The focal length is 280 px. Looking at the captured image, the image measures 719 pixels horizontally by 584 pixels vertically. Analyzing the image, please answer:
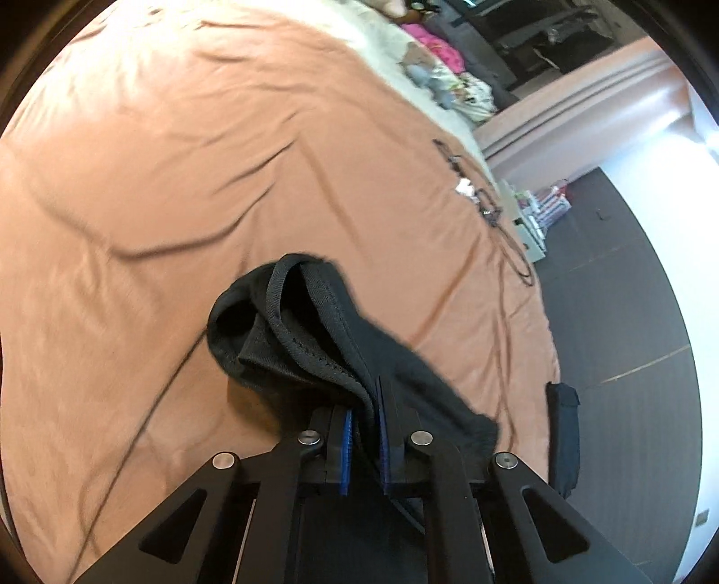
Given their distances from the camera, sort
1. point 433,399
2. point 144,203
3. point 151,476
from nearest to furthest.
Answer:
point 151,476 → point 144,203 → point 433,399

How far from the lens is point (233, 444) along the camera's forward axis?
0.138 m

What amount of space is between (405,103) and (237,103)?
1.733 ft

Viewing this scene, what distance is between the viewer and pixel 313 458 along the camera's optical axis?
0.074 m

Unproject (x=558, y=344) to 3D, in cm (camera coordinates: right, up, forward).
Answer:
(109.7, -17.8, 125.1)

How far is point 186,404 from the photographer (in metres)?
0.129

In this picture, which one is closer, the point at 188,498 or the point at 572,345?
the point at 188,498

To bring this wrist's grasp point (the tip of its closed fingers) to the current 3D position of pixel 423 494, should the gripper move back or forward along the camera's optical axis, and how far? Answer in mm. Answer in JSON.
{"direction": "back", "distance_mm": 65}

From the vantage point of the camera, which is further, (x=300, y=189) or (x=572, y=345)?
(x=572, y=345)

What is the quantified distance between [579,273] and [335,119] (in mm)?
1564

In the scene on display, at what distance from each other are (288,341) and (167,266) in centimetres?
11.6

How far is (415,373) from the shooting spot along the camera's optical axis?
0.635 feet

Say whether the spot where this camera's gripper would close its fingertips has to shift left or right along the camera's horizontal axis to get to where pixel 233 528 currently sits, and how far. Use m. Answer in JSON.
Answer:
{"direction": "left", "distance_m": 0.032}

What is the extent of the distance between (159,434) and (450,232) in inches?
17.05

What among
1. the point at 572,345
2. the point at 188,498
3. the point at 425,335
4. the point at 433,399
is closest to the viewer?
the point at 188,498

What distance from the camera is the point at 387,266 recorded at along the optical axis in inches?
11.16

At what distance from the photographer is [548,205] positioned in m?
1.304

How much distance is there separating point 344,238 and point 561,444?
2.005ft

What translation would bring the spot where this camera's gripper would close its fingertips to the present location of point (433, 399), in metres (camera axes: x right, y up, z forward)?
(0.055, -0.030, 0.066)

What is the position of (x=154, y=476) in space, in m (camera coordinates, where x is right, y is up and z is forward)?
(-0.112, -0.089, 0.099)

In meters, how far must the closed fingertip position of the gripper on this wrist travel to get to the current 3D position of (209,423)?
0.092

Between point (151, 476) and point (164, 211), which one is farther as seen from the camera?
point (164, 211)

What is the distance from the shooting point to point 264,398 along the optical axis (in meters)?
0.161

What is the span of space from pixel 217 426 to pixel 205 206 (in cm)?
15.2

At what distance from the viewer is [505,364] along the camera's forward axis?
0.391m

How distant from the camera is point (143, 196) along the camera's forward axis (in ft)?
0.442

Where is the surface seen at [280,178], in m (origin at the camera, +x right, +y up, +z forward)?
(-0.076, 0.127, 0.232)
